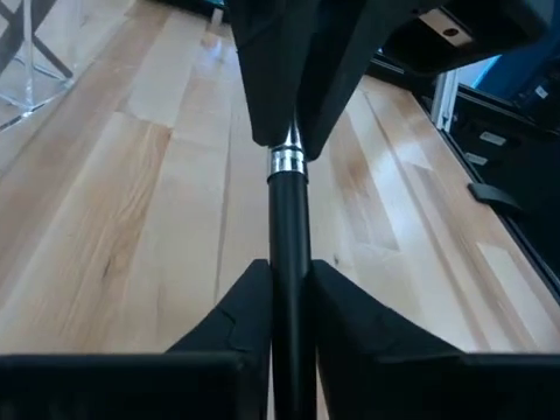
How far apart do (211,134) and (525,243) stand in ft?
1.00

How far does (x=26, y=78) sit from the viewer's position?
258 mm

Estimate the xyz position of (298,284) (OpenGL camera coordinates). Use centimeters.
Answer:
(0.4, -1.8, -9.4)

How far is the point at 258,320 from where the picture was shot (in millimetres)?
69

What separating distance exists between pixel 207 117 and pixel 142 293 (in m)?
0.18

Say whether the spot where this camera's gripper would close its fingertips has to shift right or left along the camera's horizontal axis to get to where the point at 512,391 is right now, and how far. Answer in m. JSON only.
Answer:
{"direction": "right", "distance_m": 0.019}

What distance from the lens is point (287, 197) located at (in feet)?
0.34

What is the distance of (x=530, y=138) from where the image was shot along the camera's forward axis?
2.131 feet

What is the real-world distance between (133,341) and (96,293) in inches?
1.15

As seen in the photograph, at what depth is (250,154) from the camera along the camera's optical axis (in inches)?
11.78

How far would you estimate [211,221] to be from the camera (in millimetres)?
230

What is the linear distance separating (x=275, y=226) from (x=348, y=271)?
0.15m

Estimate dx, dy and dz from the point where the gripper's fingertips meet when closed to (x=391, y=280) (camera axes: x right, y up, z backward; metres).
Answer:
(0.070, -0.027, -0.144)

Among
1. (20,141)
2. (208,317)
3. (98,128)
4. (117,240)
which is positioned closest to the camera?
(208,317)

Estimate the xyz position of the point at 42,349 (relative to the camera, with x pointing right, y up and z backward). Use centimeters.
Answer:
(-9.5, -5.6, -14.3)

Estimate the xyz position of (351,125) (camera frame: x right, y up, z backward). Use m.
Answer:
(0.077, 0.092, -0.416)

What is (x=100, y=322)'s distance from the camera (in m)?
0.16

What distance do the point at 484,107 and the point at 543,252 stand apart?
1.072 feet

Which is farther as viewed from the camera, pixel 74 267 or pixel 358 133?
pixel 358 133

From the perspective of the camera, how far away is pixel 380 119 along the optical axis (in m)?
0.46

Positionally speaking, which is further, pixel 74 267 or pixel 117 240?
pixel 117 240

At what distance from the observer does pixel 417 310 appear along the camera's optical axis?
0.794 feet

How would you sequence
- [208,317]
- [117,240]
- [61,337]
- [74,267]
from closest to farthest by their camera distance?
[208,317]
[61,337]
[74,267]
[117,240]

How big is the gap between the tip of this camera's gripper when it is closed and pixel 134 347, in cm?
9.1

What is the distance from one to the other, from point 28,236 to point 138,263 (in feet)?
0.17

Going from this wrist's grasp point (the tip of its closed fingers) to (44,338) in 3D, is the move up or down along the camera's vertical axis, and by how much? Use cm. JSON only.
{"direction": "down", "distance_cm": 3.2}
